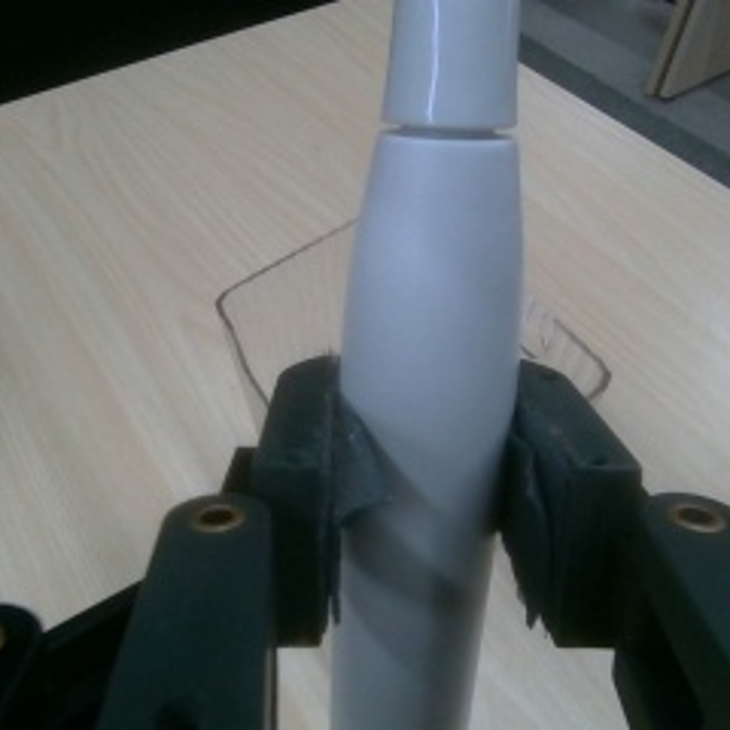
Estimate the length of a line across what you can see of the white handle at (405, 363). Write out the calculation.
True size ≈ 2.3 cm
Opposite edges: (341, 361), (517, 368)
Apparent size = √((517 − 341)² + (368 − 361)²) = 176 px
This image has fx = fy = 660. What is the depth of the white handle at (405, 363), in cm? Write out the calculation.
Depth = focal length × true size / apparent size = 660 × 2.3 / 176 = 8.6 cm
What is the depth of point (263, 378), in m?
0.279
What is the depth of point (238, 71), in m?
0.534
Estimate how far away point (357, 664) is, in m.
0.103
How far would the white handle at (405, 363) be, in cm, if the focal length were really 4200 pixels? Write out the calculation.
Depth = focal length × true size / apparent size = 4200 × 2.3 / 176 = 54.9 cm
